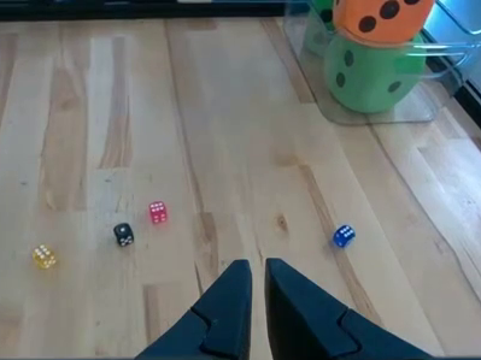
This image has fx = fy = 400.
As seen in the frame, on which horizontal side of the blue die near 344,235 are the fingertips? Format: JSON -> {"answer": "left"}
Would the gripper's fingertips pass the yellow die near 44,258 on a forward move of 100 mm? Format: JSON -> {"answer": false}
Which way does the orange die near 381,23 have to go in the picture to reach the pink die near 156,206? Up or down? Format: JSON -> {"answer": "down"}
